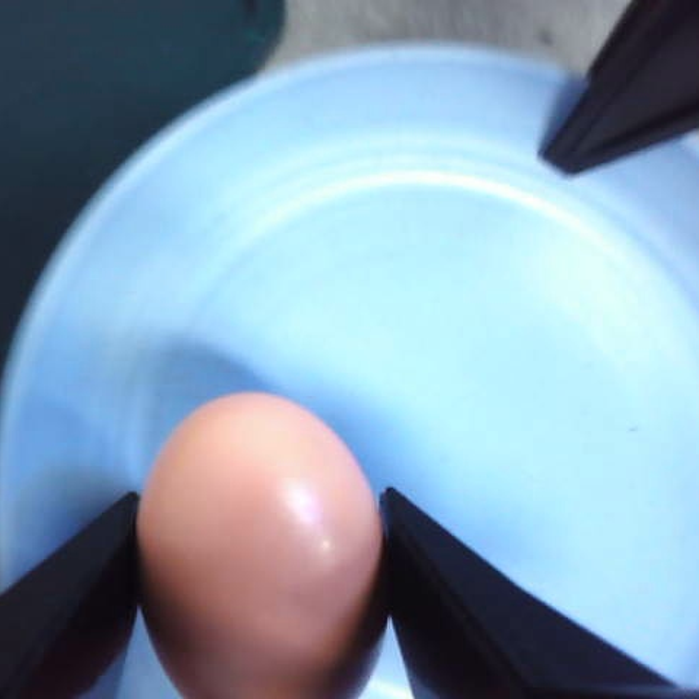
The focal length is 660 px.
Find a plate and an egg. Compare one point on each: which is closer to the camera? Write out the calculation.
Plate: at (348, 239), depth ≈ 18.3 cm
Egg: at (261, 530), depth ≈ 9.9 cm
Depths: 9.9 < 18.3
Closer to the camera: egg
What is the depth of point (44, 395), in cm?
15.0
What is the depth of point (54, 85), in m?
0.243
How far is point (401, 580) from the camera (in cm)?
10.8
